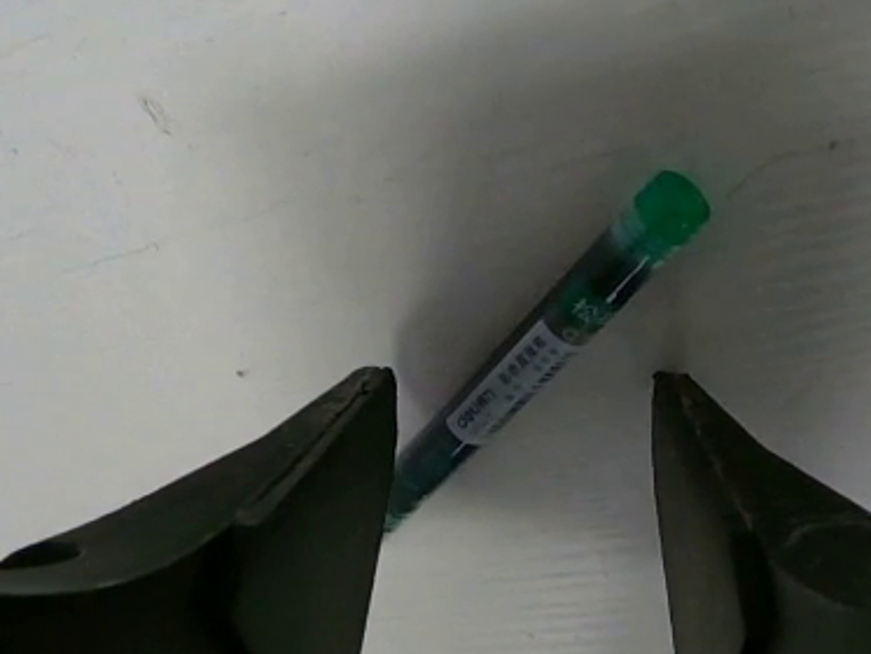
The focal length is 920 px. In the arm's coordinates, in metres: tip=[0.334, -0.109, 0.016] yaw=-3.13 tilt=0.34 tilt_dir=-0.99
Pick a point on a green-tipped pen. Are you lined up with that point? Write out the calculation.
Green-tipped pen: at (566, 323)
Going straight down, the gripper lands at: (519, 392)
Gap right in the picture ≈ 0.008 m
Gap up in the picture ≈ 0.017 m
Picture right, in the arm's axes = (cos(yaw), sin(yaw)) = (cos(-3.13), sin(-3.13)) = (-1.000, -0.012)
Picture up, in the arm's axes = (-sin(yaw), cos(yaw)) = (0.012, -1.000)
Move = gap right × picture right + gap up × picture up = 0.008 × (-1.000, -0.012) + 0.017 × (0.012, -1.000) = (-0.008, -0.017) m
New position = tip + move = (0.334, -0.109) + (-0.008, -0.017) = (0.326, -0.126) m
Length of the move = √((-0.008)² + (-0.017)²) = 0.019 m
Lined up (within 0.02 m)? 0.019 < 0.02, so yes
